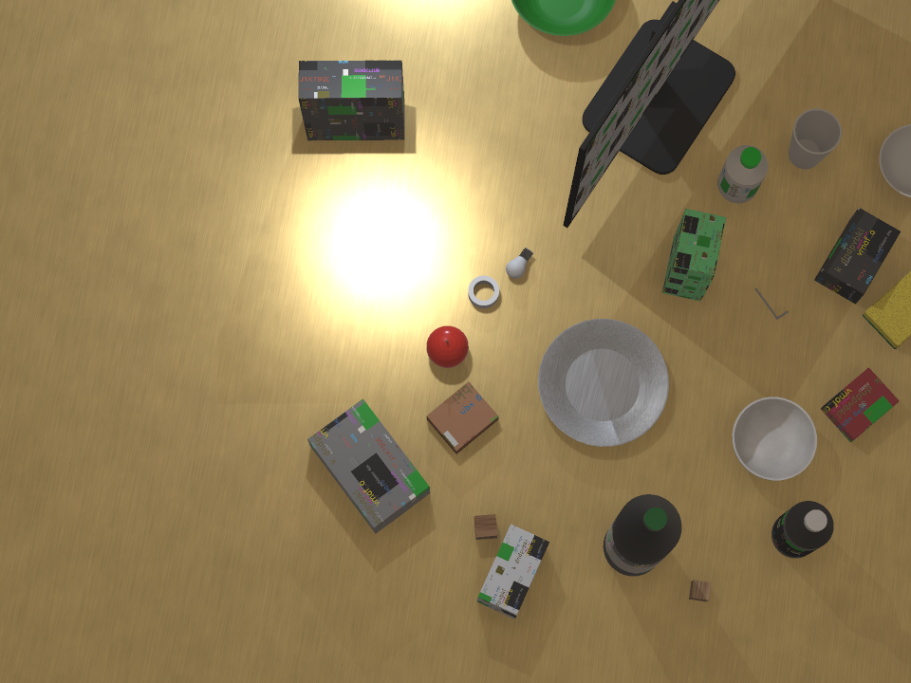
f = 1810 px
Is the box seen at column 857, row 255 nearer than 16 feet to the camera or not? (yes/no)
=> yes
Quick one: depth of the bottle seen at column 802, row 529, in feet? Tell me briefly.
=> Roughly 8.4 feet from the viewpoint.
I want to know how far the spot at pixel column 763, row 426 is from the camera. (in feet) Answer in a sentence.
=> I'd say 9.0 feet.
